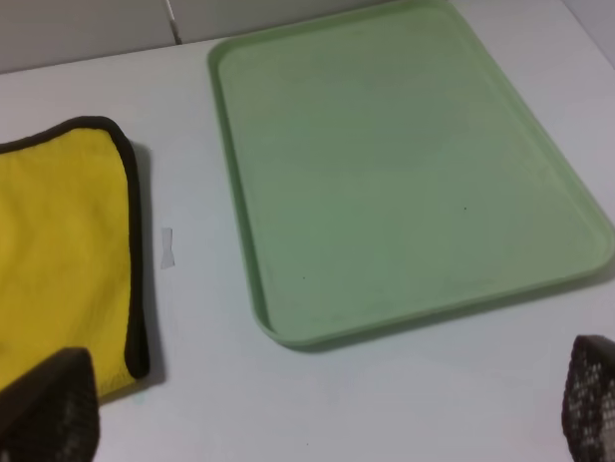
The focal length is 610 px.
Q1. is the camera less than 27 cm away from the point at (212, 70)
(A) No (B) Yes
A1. A

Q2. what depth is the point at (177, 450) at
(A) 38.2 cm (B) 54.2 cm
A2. A

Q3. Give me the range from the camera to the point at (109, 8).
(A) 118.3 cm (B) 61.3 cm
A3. B

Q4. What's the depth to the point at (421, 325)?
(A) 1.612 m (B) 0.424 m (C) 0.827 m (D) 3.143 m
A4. B

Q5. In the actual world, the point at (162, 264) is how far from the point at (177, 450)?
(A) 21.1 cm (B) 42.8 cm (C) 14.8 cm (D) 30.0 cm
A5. C

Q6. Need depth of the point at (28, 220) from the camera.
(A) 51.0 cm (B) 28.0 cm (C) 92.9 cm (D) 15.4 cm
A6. A

